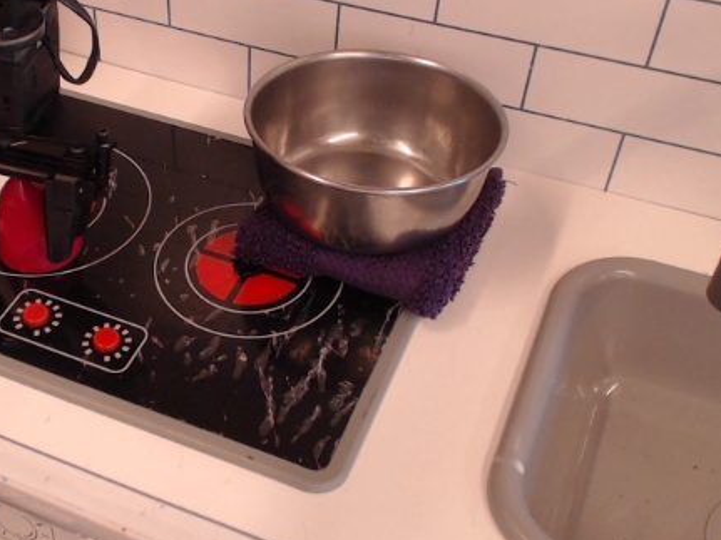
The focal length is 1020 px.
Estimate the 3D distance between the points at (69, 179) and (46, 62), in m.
0.051
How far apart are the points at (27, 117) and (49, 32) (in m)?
0.037
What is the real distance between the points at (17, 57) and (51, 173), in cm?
5.4
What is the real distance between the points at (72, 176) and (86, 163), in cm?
1.0
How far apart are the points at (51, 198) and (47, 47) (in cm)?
6.3
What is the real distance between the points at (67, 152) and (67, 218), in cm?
2.8
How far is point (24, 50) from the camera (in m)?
0.406
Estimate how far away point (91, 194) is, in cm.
44.1
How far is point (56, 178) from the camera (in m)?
0.429
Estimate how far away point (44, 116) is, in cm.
43.5
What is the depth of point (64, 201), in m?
0.434
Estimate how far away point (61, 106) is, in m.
0.442
